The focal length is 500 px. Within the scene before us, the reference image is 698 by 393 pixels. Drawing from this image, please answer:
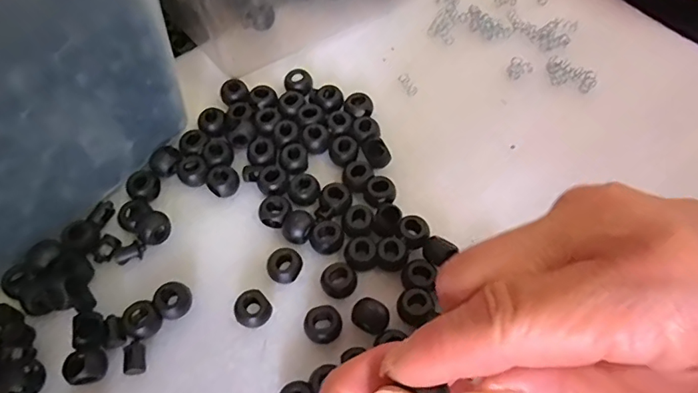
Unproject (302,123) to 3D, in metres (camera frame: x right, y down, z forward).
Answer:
(-0.030, -0.047, 0.320)

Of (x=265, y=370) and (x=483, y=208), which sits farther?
(x=483, y=208)

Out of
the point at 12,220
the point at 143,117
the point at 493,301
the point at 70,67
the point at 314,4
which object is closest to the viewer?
the point at 493,301

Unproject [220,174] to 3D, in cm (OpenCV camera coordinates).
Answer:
(-7.8, -1.4, 30.0)

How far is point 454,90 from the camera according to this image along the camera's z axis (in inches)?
13.60

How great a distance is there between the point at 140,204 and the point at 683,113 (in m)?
0.372

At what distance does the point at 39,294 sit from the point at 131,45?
13.6cm

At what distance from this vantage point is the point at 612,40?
1.228ft

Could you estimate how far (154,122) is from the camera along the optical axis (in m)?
0.287

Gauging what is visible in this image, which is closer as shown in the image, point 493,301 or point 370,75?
point 493,301

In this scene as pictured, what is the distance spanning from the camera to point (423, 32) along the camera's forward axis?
0.383 m

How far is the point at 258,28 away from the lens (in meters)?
0.369

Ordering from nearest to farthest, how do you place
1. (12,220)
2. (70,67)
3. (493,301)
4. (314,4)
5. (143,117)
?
(493,301) < (70,67) < (12,220) < (143,117) < (314,4)

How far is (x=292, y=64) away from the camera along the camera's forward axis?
0.358 metres

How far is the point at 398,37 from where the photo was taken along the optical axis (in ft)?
1.237

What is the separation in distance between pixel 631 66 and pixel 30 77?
37.9 cm

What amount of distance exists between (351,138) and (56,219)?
0.176m

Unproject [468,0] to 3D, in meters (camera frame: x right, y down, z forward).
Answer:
(0.096, -0.157, 0.397)

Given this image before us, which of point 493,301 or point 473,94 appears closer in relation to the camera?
point 493,301

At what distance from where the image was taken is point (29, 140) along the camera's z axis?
22.3cm

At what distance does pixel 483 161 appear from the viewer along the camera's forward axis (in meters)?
0.317

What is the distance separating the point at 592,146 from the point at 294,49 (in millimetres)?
220

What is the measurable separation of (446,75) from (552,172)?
10.0 centimetres
